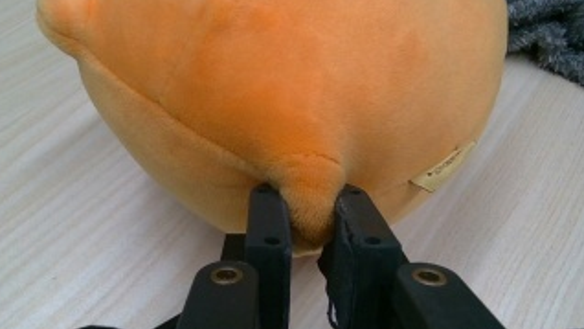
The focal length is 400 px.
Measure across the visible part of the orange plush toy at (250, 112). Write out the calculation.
Actual size ≈ 12.2 cm
Edge pixels: (100, 112), (489, 112)
Size in the image = 489 - 100 = 389 px
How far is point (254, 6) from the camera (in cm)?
10.5
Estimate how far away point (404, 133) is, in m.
0.10
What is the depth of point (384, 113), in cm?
10.2
